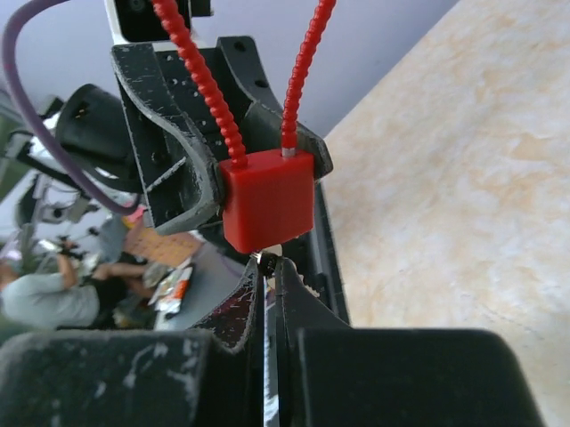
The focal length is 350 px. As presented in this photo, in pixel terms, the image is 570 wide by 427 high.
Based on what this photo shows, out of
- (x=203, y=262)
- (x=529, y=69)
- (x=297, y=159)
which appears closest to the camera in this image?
(x=297, y=159)

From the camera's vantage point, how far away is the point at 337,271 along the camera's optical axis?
45.6 centimetres

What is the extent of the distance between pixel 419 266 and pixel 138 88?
0.997ft

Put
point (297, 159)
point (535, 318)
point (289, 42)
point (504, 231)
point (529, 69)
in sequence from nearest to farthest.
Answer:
point (297, 159) < point (535, 318) < point (504, 231) < point (529, 69) < point (289, 42)

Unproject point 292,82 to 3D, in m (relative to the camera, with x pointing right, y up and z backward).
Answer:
(0.003, 0.045, -0.116)

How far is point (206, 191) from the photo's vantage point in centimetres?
11.7

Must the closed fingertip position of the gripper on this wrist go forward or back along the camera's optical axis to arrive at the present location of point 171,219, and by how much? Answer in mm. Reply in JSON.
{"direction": "forward", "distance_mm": 25}

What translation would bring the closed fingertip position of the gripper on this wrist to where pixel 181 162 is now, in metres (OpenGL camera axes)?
(-0.041, 0.044, -0.003)

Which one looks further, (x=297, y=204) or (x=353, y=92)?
(x=353, y=92)

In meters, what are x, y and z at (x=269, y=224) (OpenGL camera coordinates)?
(-0.005, -0.003, -0.123)

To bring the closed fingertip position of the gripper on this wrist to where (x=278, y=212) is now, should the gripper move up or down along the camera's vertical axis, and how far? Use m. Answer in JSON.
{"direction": "up", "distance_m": 0.022}

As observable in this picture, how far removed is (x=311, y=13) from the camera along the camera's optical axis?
587 millimetres

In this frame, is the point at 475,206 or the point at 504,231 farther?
the point at 475,206

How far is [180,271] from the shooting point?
34.28 inches

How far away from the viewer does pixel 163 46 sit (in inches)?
7.72

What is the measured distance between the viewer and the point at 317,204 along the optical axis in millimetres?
574

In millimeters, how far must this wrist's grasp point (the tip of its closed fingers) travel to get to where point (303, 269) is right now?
357

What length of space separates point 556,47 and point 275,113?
36.1 centimetres

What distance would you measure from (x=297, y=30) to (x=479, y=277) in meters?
0.506

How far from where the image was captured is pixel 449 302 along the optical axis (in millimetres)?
312

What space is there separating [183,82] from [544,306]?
28.8 cm

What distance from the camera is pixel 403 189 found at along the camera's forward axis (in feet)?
1.403

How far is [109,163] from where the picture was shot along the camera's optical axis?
259mm

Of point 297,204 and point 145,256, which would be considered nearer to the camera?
point 297,204

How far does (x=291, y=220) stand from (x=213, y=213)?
2.9cm

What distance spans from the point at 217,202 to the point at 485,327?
261mm

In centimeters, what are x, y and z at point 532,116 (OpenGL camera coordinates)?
(23.7, 9.5, -33.1)
